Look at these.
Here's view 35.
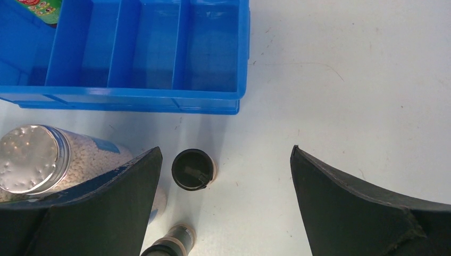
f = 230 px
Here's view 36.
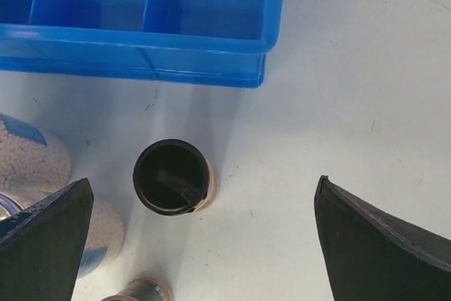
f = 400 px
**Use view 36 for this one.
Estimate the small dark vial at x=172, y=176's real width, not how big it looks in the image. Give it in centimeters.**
about 4.1 cm

